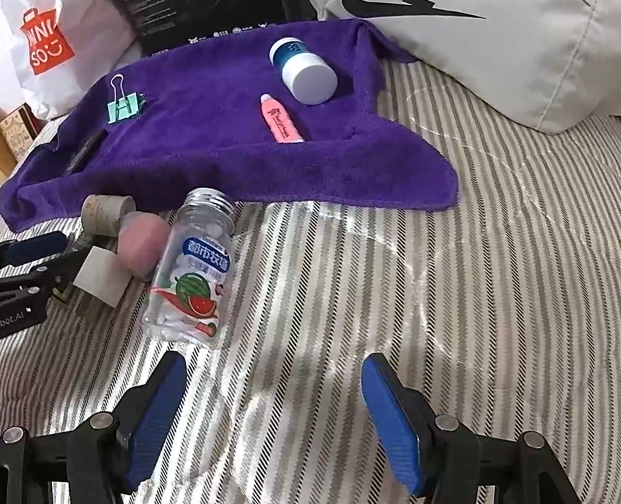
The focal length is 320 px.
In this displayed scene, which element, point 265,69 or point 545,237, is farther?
point 265,69

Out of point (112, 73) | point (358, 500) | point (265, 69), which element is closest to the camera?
point (358, 500)

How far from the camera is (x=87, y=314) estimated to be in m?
0.17

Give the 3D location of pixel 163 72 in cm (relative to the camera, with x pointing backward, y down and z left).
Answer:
(-30.5, -21.4, 16.3)

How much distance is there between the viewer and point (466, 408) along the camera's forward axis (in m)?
0.12

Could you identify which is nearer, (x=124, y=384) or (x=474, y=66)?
(x=124, y=384)

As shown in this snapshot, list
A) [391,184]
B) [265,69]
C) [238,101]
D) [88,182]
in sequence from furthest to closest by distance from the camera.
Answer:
[265,69]
[238,101]
[88,182]
[391,184]

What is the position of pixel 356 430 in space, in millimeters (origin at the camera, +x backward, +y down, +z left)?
(-119, 74, -21)

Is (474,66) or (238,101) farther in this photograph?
(238,101)

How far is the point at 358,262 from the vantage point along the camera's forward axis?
161 mm

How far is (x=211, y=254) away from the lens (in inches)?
5.91

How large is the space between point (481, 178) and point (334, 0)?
0.23 meters

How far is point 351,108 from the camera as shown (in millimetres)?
220

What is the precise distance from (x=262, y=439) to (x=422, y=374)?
0.07 metres

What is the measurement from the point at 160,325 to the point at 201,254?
39 millimetres

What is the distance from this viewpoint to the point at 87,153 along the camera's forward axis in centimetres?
25.3

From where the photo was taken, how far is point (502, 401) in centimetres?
11.4

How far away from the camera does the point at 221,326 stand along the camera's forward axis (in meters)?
0.15

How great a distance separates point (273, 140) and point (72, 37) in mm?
343

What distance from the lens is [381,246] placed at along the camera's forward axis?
0.536ft

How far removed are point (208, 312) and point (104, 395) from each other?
8.5 cm

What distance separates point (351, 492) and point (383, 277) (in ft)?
0.33

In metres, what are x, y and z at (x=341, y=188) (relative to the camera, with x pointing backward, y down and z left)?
(-0.170, -0.034, -0.017)
